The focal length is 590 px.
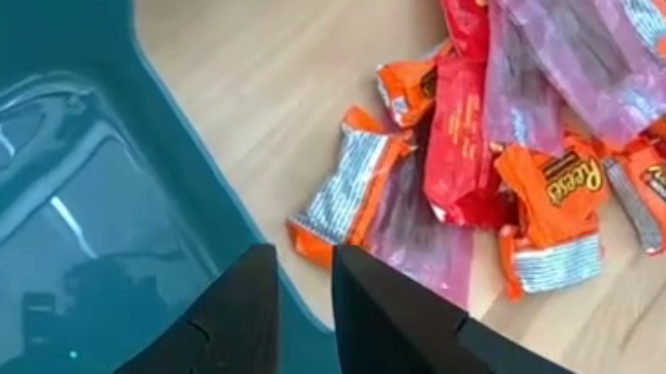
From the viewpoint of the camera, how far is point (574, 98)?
31.6cm

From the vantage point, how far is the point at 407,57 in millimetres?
320

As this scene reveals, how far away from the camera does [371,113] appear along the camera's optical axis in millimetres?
307

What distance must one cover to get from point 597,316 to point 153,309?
236 millimetres

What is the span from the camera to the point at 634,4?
346 mm

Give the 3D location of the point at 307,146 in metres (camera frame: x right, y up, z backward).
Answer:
(-0.013, 0.020, -0.291)

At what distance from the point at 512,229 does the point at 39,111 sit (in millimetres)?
233

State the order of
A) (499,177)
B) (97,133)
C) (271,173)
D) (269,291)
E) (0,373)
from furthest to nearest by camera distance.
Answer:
(499,177), (271,173), (97,133), (0,373), (269,291)

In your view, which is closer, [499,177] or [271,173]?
[271,173]

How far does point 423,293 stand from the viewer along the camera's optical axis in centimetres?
8.6

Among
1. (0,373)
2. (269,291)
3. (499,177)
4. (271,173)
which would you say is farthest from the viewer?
(499,177)

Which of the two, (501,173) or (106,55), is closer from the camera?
(106,55)

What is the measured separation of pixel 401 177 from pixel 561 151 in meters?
0.089

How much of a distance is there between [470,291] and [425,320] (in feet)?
0.798

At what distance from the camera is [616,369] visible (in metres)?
0.337

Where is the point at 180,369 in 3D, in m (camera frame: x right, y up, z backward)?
(-0.016, -0.019, -0.060)

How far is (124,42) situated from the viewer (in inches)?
8.55

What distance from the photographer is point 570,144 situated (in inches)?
13.05

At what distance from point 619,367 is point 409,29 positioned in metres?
0.212

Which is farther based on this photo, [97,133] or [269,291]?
[97,133]

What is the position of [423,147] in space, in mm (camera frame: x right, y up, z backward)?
(44, 20, -301)

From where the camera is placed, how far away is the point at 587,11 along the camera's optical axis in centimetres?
32.7

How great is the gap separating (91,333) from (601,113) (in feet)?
0.881
